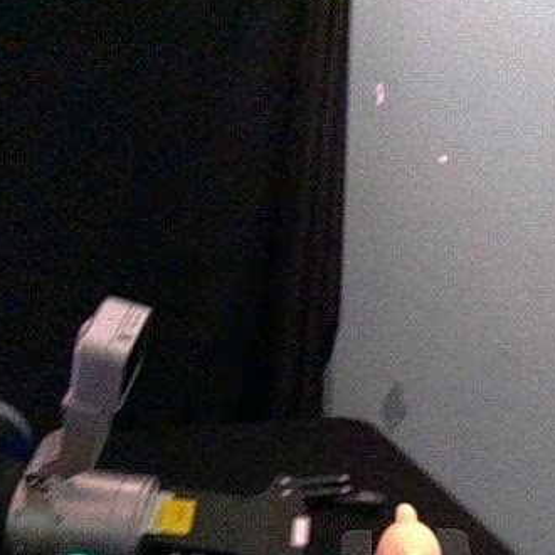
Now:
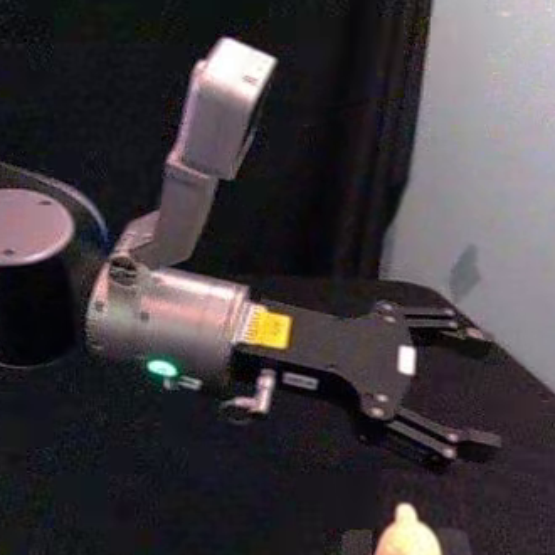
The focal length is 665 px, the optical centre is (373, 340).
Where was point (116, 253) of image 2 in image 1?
[31, 468]
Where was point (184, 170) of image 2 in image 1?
[77, 409]
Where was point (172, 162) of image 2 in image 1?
[67, 402]
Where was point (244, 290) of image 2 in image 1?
[152, 481]
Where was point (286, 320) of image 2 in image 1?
[191, 504]
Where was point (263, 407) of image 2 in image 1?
out of view
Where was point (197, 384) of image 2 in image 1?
out of view
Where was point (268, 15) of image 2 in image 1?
[196, 190]
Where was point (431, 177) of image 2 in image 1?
[358, 318]
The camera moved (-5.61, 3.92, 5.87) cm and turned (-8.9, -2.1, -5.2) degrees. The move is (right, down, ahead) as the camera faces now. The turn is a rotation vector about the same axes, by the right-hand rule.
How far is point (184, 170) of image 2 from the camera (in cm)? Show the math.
Match in image 1: (77, 409)
Lens distortion: small
Without the rotation = (77, 409) rotated by (8.9, 2.1, 5.2) degrees = (106, 280)
Disparity in y = 280 - 170 = 110 px
Pixels from centre = 280 - 340 = -60 px
Depth = (focal length · move down - pixels from centre · move ahead) / disparity = (665 · 3.92 - (-60) · 5.87) / 110 = (2606.8 - (-352.2)) / 110 = 2959 / 110 = 26.9 cm
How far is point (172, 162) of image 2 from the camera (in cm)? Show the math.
Match in image 1: (67, 402)
Lens distortion: small
Without the rotation = (67, 402) rotated by (8.9, 2.1, 5.2) degrees = (96, 272)
Disparity in y = 272 - 162 = 110 px
Pixels from centre = 272 - 340 = -68 px
Depth = (focal length · move down - pixels from centre · move ahead) / disparity = (665 · 3.92 - (-68) · 5.87) / 110 = (2606.8 - (-399.16)) / 110 = 3005.96 / 110 = 27.3 cm
